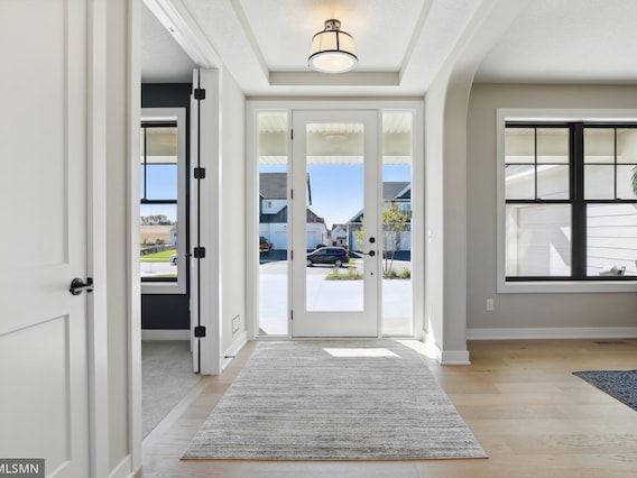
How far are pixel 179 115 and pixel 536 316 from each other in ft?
14.1

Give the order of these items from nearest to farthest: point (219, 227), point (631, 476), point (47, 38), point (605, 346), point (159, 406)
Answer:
point (47, 38)
point (631, 476)
point (159, 406)
point (219, 227)
point (605, 346)

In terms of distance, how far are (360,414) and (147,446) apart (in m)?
1.21

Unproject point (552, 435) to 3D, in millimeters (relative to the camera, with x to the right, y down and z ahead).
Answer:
(1308, 1101, 2089)

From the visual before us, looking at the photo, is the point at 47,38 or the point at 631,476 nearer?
the point at 47,38

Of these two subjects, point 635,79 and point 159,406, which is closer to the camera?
point 159,406

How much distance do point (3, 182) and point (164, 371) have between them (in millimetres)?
2371

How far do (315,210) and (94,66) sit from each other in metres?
2.66

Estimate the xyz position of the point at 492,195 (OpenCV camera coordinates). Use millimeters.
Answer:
(1797, -444, 3867)

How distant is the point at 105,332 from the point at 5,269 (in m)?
0.53

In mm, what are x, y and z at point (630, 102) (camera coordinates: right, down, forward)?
(3248, -1416, 3858)

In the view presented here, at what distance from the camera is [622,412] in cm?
235

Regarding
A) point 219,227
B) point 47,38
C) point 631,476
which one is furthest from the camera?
point 219,227

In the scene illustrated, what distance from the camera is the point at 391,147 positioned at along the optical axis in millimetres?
4043

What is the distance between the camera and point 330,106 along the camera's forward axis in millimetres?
3971

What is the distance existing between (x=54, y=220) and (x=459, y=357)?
10.0 feet

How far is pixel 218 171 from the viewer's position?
3085 millimetres

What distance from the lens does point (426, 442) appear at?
2.05 metres

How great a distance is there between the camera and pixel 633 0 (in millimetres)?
2483

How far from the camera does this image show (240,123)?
381 centimetres

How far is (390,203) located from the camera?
402 cm

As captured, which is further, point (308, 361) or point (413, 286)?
point (413, 286)

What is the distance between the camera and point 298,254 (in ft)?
13.3
